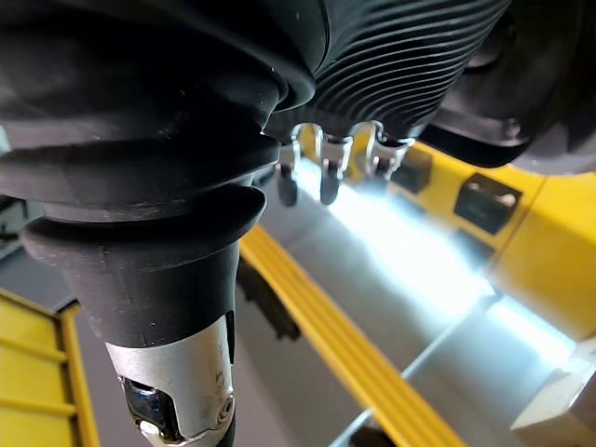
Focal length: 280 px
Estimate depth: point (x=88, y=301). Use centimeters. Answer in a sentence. It's roughly 7 cm from the lens.
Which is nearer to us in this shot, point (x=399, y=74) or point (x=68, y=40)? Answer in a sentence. Point (x=68, y=40) is nearer.
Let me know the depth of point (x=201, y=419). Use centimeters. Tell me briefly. Depth: 10 cm.
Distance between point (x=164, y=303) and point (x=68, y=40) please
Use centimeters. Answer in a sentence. I get 5 cm.
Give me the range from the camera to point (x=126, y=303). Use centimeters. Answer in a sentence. It's 7 cm away.
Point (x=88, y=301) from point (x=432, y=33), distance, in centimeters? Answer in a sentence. That's roughly 11 cm.
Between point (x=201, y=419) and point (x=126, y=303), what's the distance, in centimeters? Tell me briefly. Somewhere around 6 cm.
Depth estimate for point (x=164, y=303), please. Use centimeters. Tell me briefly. Close to 7 cm.
